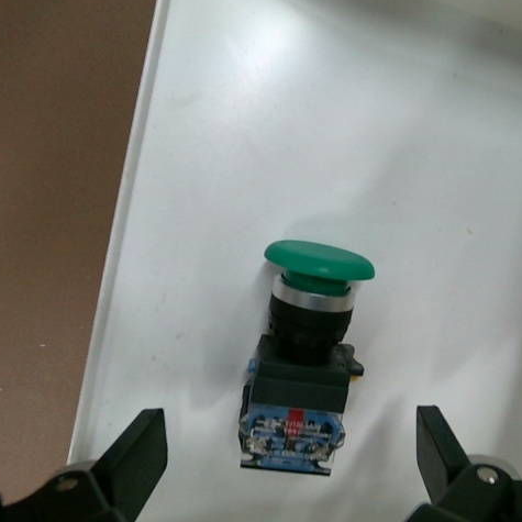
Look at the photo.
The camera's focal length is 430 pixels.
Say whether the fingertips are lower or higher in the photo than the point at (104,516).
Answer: higher
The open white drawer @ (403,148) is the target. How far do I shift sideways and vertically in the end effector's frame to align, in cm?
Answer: right by 4.5 / up by 10.3
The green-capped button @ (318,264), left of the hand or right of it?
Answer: right
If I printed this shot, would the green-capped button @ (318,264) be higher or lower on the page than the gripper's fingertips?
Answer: higher
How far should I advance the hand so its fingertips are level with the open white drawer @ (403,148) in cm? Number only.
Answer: 1.6
